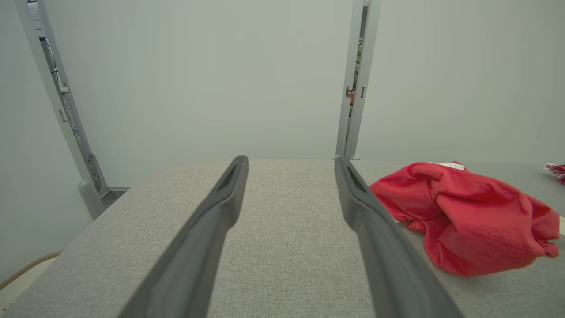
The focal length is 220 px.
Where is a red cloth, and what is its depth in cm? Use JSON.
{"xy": [487, 226], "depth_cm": 20.0}
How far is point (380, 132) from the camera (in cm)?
79.3
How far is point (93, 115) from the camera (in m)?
0.767
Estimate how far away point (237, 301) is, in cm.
22.0
